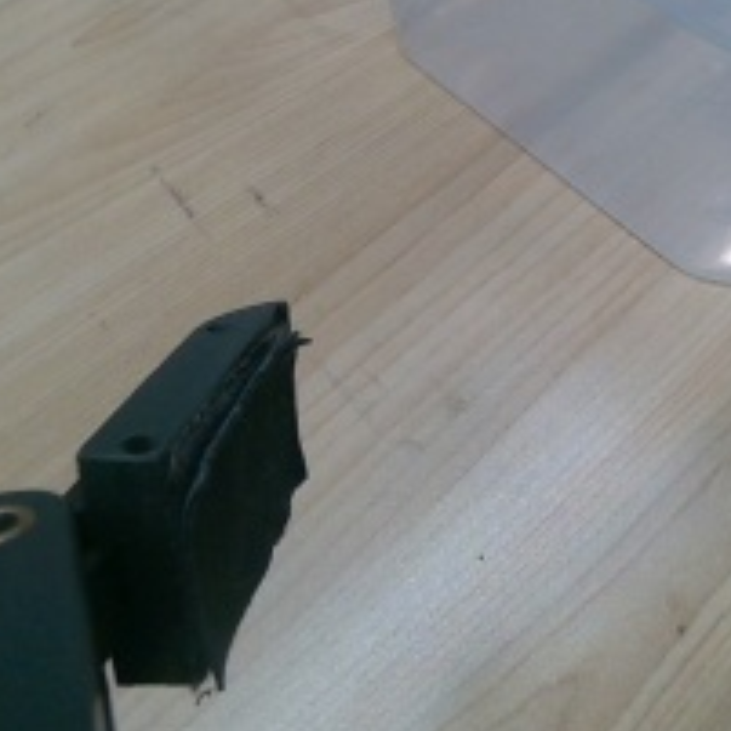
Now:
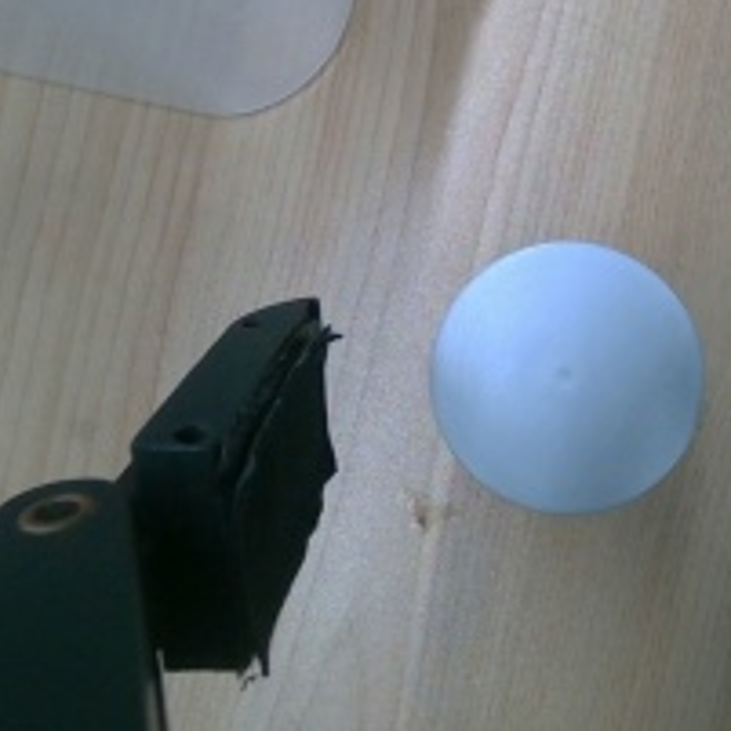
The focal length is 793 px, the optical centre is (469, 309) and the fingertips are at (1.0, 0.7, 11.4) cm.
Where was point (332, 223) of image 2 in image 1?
[723, 378]
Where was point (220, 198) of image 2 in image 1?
[649, 316]
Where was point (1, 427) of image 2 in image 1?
[398, 367]
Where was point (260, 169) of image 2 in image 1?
[688, 314]
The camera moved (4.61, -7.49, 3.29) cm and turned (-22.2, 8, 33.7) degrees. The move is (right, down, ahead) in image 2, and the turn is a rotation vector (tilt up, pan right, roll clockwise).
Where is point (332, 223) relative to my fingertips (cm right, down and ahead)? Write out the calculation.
Same point in image 1: (723, 378)
Lens distortion: small
With the camera's turn undone = (723, 378) rotated by (22.2, -8, -33.7) degrees = (528, -47)
Shift in y = -47 - 223 = -270 px
Pixels from centre = -47 - 309 = -356 px
Depth = (focal length × move down - pixels from centre × move ahead) / shift = (793 × (-7.49) - (-356) × 3.29) / (-270) = (-5939.57 - (-1171.24)) / (-270) = -4768.33 / (-270) = 17.7 cm
Right of the camera = (x - centre x) × depth / focal length = (332 - 469) × 17.7 / 793 = -3.1 cm
Down from the camera = (y - centre y) × depth / focal length = (223 - 309) × 17.7 / 793 = -1.9 cm
From the fingertips = (right, down, depth) - fingertips = (-3.1, -1.9, 17.7) - (1.0, 0.7, 11.4) = (-4.1, -2.6, 6.3) cm
Is that point where the fingertips would close? no
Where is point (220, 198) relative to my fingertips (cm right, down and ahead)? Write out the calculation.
Same point in image 1: (649, 316)
Lens distortion: small
With the camera's turn undone = (649, 316) rotated by (22.2, -8, -33.7) degrees = (430, -65)
Shift in y = -65 - 198 = -263 px
Pixels from centre = -65 - 309 = -374 px
Depth = (focal length × move down - pixels from centre × move ahead) / shift = (793 × (-7.49) - (-374) × 3.29) / (-263) = (-5939.57 - (-1230.46)) / (-263) = -4709.11 / (-263) = 17.9 cm
Right of the camera = (x - centre x) × depth / focal length = (220 - 469) × 17.9 / 793 = -5.6 cm
Down from the camera = (y - centre y) × depth / focal length = (198 - 309) × 17.9 / 793 = -2.5 cm
From the fingertips = (right, down, depth) - fingertips = (-5.6, -2.5, 17.9) - (1.0, 0.7, 11.4) = (-6.6, -3.2, 6.5) cm
Is that point where the fingertips would close? no
